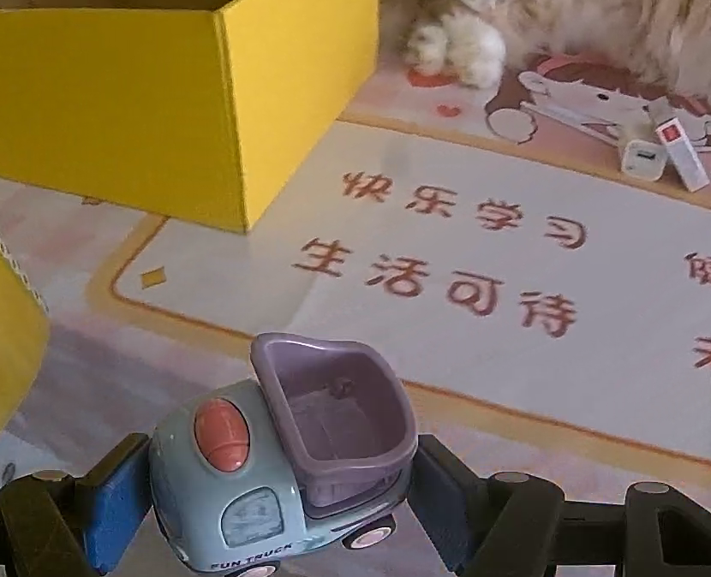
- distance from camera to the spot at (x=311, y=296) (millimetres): 289
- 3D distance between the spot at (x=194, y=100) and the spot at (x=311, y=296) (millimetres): 102
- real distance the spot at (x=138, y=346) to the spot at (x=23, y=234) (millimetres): 115
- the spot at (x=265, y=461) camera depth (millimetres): 111
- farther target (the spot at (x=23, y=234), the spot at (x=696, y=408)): spot at (x=23, y=234)
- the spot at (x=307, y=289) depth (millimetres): 291
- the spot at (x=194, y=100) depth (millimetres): 268
